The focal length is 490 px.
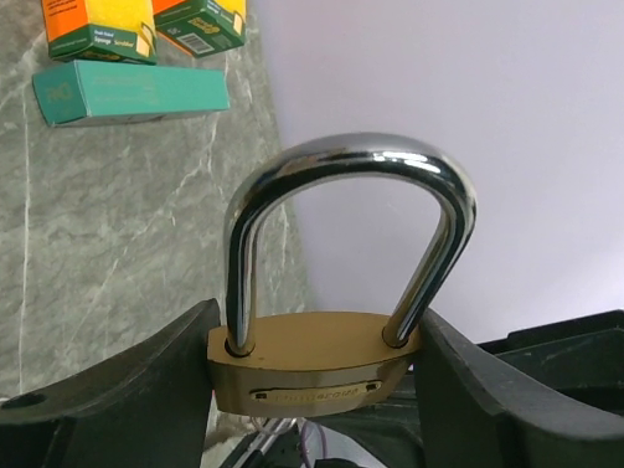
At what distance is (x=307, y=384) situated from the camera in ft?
0.390

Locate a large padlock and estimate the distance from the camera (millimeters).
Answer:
(307,371), 116 millimeters

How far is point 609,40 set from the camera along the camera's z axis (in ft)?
1.850

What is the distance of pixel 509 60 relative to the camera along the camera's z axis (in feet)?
2.014

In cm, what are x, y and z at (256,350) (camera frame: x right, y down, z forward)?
(-1.4, 3.0, 12.3)

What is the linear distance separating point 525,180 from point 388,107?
0.214 m

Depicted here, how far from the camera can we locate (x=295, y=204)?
0.795m

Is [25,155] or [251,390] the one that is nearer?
[251,390]

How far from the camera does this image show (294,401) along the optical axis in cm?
12.3

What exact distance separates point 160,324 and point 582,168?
54.5cm

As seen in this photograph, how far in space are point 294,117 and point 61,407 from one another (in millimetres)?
713

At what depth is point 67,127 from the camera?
0.407 metres

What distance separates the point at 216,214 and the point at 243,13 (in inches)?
8.66

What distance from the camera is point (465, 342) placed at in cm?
10.6

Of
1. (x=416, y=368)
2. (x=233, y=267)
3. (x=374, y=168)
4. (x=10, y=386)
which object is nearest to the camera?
(x=374, y=168)

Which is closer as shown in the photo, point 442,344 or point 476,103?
point 442,344

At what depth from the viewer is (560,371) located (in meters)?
0.173

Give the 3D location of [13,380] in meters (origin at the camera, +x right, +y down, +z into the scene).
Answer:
(-0.212, 0.104, 0.350)
